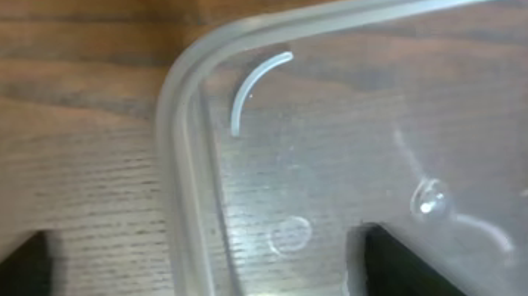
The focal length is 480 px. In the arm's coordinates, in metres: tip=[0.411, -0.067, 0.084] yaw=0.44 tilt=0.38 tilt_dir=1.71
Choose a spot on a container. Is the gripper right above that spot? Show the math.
Container: pixel (459, 108)
Going straight down, the gripper lands at: (194, 143)
Offset right in the image ≈ 0.110 m
Offset up in the image ≈ 0.012 m
Image right, in the arm's axes = (cos(yaw), sin(yaw)) = (cos(0.44), sin(0.44)) = (0.905, 0.426)
Image up, in the arm's axes = (-sin(yaw), cos(yaw)) = (-0.426, 0.905)
Move = offset right × image right + offset up × image up = 0.110 × (0.905, 0.426) + 0.012 × (-0.426, 0.905) = (0.094, 0.058) m
Goal = tip + move = (0.411, -0.067) + (0.094, 0.058) = (0.505, -0.009) m
Distance to move = √(0.094² + 0.058²) = 0.110 m
Lined up (within 0.02 m)? 0.110 ≥ 0.02, so no
